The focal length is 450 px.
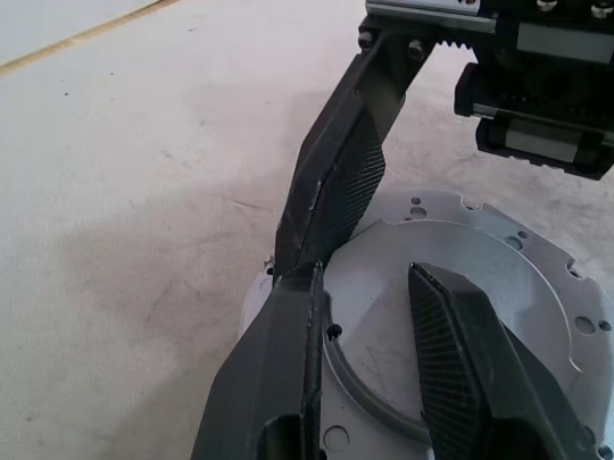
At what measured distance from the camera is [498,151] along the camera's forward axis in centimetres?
12.6

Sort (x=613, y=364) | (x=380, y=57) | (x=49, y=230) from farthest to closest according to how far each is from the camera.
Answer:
(x=49, y=230) > (x=380, y=57) > (x=613, y=364)

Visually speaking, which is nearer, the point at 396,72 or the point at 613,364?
the point at 613,364

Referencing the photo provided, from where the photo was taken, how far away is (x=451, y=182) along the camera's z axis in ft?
0.617

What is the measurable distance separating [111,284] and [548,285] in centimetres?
12.4

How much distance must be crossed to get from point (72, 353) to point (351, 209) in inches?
3.38

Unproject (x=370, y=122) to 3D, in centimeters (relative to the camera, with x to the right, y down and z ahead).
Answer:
(1.6, -2.7, 11.3)

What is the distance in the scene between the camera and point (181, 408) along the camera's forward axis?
11.6cm

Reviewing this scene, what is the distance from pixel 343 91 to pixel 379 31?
0.068ft

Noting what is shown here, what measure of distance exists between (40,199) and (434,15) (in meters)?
0.141

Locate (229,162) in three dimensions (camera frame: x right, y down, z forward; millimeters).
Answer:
(-31, -26, 181)

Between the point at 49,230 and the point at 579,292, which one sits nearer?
the point at 579,292

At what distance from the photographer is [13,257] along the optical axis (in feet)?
0.473

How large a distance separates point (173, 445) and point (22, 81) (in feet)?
0.588

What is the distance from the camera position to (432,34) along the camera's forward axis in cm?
11.2

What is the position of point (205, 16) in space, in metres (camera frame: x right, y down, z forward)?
(-0.058, -0.122, 0.260)

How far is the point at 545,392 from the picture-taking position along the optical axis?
0.061 metres

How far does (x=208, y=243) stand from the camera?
15.3cm

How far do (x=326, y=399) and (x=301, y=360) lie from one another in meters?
0.031

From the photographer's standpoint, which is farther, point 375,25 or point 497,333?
point 375,25

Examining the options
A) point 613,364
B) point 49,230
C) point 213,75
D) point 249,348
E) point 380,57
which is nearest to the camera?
point 249,348

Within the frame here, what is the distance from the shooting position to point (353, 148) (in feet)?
0.357

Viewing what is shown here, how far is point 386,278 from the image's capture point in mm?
109
